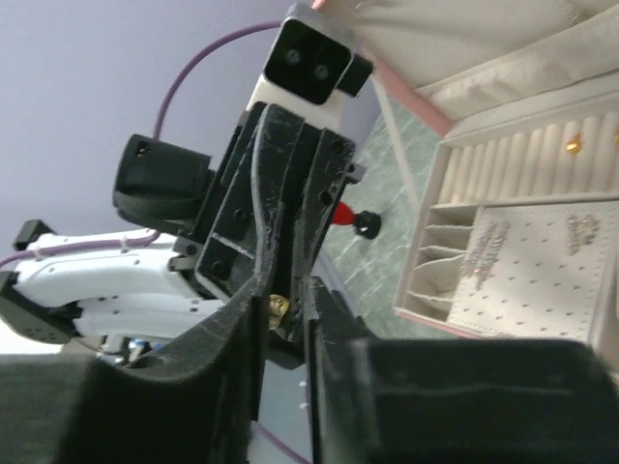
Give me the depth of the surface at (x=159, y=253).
Looks like 14.8 in.
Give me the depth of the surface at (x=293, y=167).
Looks like 8.5 in.
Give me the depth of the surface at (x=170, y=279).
Looks like 14.8 in.
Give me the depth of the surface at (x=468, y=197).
Looks like 14.3 in.
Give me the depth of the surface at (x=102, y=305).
Looks like 17.7 in.
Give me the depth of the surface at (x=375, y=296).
Looks like 22.1 in.
